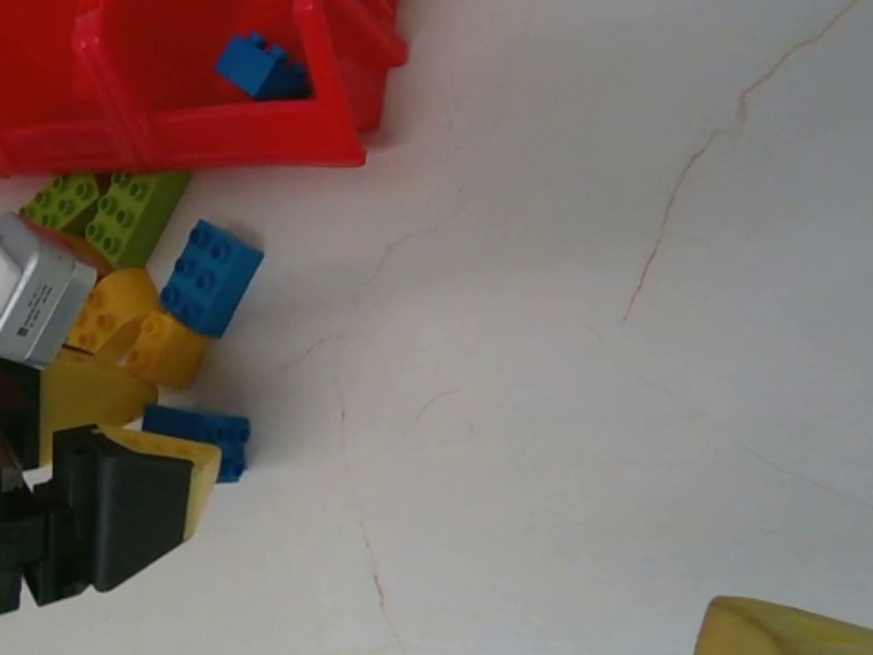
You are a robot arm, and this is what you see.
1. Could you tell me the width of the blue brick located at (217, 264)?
roughly 3.6 cm
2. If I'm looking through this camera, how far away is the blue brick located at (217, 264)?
34.0 cm or so.
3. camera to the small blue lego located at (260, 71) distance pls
About 31.8 cm.
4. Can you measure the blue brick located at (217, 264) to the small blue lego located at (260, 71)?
8.9 cm
